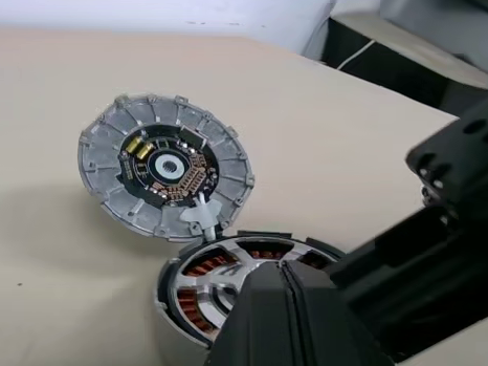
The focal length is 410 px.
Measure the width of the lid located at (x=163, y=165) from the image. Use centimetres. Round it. 8 cm
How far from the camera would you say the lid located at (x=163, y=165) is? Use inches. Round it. 8 in
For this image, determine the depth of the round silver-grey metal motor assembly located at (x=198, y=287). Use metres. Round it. 0.17 m
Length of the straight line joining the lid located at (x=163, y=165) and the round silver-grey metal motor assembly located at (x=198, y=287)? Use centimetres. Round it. 7 cm
